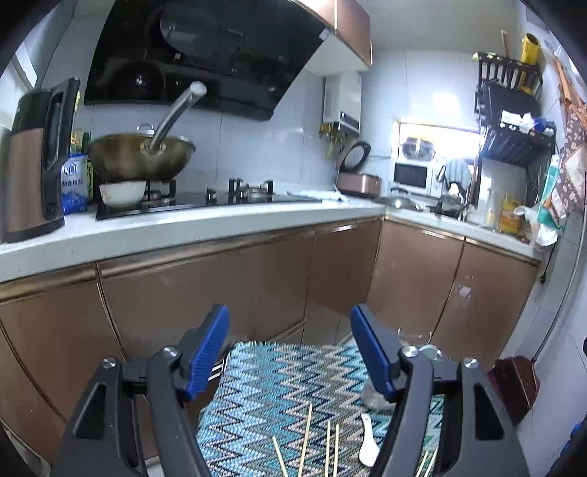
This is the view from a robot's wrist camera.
viewer distance to the spot at pixel (156, 96): 59.2cm.
measured depth of the spot at pixel (256, 391): 40.4cm.
the spot at pixel (450, 128) depth estimate: 118.5cm.
estimated depth of the spot at pixel (321, 84): 127.9cm.
